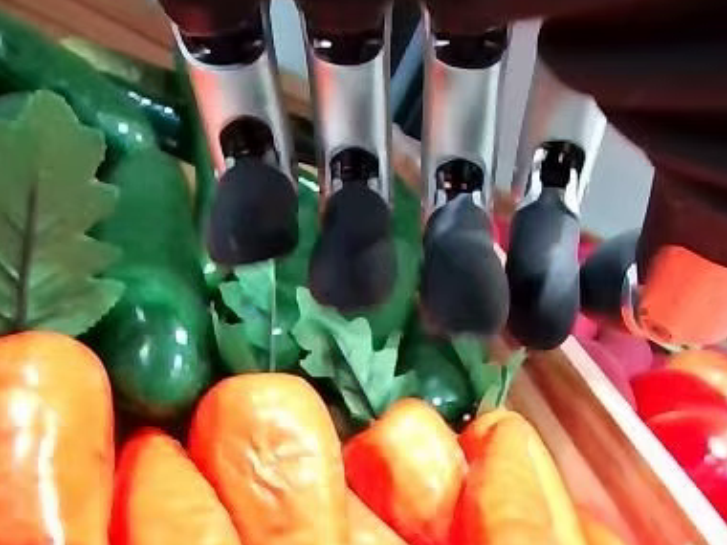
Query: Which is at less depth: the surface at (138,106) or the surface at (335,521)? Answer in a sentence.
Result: The surface at (335,521) is closest.
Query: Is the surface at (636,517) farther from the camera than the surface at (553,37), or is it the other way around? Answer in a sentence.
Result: The farther one is the surface at (636,517).
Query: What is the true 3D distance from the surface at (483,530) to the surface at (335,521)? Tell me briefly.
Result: Estimated: 1.7 in.
